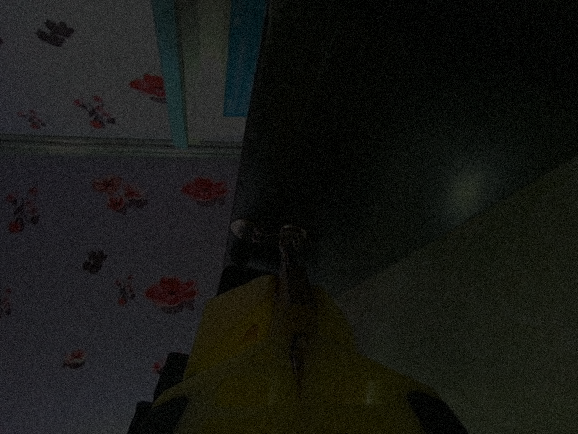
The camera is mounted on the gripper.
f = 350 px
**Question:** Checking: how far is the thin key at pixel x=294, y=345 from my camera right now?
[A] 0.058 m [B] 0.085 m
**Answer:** [B]

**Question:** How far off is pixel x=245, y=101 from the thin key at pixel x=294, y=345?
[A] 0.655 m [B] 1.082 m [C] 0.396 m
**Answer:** [C]

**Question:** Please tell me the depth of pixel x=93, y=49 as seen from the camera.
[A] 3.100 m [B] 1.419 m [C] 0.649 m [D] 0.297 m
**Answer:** [C]

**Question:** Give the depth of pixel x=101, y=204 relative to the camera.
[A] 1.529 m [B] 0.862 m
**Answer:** [B]

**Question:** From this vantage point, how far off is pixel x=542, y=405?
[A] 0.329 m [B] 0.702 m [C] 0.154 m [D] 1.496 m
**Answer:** [C]

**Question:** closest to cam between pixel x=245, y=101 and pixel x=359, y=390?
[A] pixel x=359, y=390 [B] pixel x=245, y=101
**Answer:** [A]

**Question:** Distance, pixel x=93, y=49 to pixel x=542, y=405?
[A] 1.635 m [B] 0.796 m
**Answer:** [B]

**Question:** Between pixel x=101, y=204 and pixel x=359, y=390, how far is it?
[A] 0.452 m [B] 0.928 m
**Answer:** [B]

